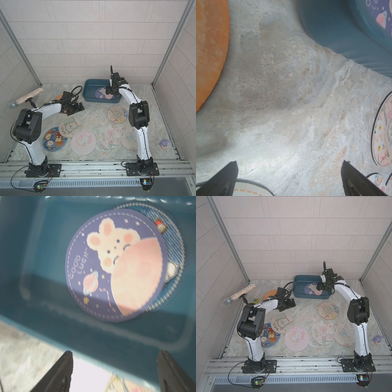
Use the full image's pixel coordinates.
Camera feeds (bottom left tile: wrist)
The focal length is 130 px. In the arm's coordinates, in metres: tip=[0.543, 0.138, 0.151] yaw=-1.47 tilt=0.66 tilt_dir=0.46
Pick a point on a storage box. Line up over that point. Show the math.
Storage box: at (74, 339)
Where the gripper would land: (136, 323)
Gap right in the picture ≈ -0.084 m
Gap up in the picture ≈ -0.018 m
Picture right, in the arm's axes = (cos(yaw), sin(yaw)) = (cos(-1.47), sin(-1.47)) = (0.101, -0.995)
Picture up, in the arm's axes = (-sin(yaw), cos(yaw)) = (0.995, 0.101)
Move = gap right × picture right + gap up × picture up = -0.084 × (0.101, -0.995) + (-0.018) × (0.995, 0.101) = (-0.026, 0.082) m
Target = tip + move = (0.543, 0.138) + (-0.026, 0.082) = (0.517, 0.220) m
Length of the move = √((-0.026)² + 0.082²) = 0.086 m
Lined up to begin with (within 0.02 m)? 0.086 ≥ 0.02, so no
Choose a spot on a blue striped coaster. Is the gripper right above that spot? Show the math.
Blue striped coaster: at (175, 240)
Where the gripper would land: (136, 323)
Gap right in the picture ≈ 0.062 m
Gap up in the picture ≈ 0.120 m
Picture right, in the arm's axes = (cos(yaw), sin(yaw)) = (cos(-1.47), sin(-1.47)) = (0.101, -0.995)
Picture up, in the arm's axes = (-sin(yaw), cos(yaw)) = (0.995, 0.101)
Move = gap right × picture right + gap up × picture up = 0.062 × (0.101, -0.995) + 0.120 × (0.995, 0.101) = (0.126, -0.050) m
Target = tip + move = (0.543, 0.138) + (0.126, -0.050) = (0.669, 0.088) m
Length of the move = √(0.126² + (-0.050)²) = 0.136 m
Lined up (within 0.02 m)? 0.136 ≥ 0.02, so no
